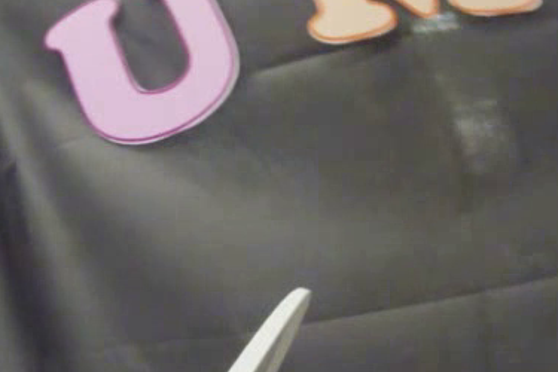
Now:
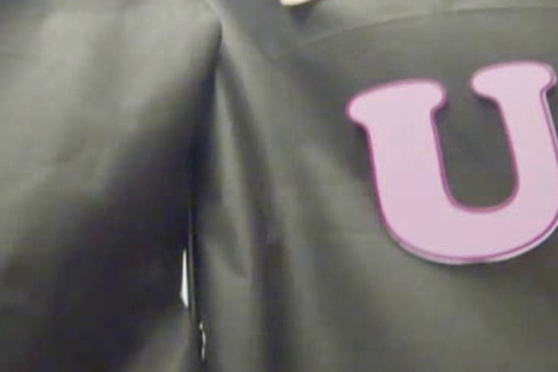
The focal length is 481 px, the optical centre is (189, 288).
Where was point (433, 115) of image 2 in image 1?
[111, 23]
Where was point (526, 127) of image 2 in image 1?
[189, 6]
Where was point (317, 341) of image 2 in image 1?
[52, 246]
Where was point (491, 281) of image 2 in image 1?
[193, 148]
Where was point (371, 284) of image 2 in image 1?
[82, 183]
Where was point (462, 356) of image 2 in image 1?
[172, 223]
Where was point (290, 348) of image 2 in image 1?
[35, 254]
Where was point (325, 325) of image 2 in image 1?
[55, 230]
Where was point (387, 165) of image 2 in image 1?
[82, 77]
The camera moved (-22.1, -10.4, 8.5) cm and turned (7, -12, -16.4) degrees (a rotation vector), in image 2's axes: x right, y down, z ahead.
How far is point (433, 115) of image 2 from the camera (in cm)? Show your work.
Match in image 1: (111, 23)
Lens distortion: too large to triangulate
Depth by eye ≈ 61.0 cm
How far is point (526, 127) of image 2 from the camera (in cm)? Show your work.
Match in image 1: (189, 6)
Lens distortion: too large to triangulate
Depth by eye ≈ 50.8 cm
